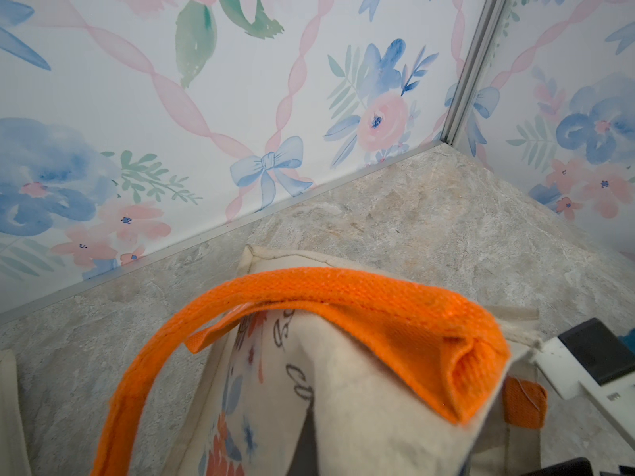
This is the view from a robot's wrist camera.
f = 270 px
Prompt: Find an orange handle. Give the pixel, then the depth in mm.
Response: x=327, y=296, 85 millimeters

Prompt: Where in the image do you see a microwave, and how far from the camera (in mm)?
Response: No microwave in view.

